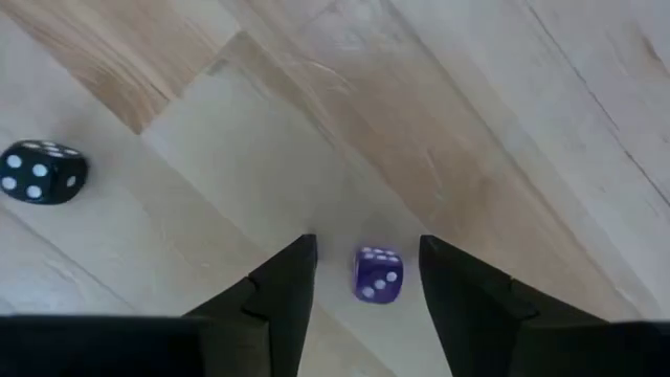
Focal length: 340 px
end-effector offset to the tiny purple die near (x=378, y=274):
0.1 inches right, 0.2 inches down, 0.3 inches back
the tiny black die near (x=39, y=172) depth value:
3.4 inches
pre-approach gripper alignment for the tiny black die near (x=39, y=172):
3.4 inches left, 1.2 inches up
